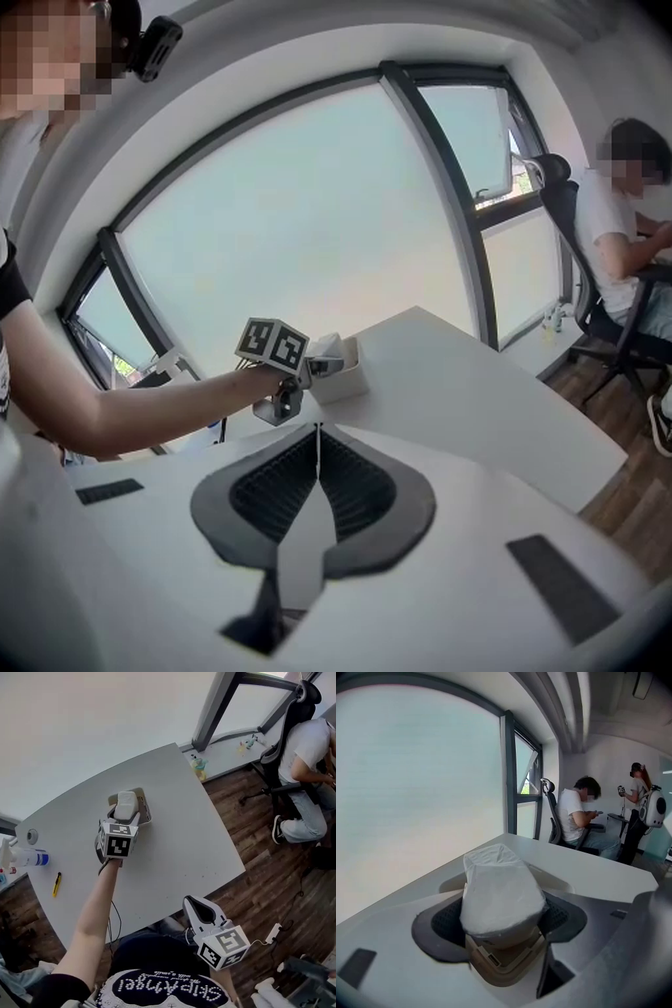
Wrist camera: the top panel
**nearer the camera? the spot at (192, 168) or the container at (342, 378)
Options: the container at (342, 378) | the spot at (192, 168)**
the container at (342, 378)

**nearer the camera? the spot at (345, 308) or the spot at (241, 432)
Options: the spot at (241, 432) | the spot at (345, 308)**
the spot at (241, 432)

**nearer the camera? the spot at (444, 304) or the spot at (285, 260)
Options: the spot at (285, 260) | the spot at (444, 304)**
the spot at (285, 260)

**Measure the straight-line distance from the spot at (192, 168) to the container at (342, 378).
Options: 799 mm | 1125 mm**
1125 mm

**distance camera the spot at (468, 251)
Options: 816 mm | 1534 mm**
816 mm

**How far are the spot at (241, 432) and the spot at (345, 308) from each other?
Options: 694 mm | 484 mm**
694 mm

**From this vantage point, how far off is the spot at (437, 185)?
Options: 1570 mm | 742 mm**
742 mm

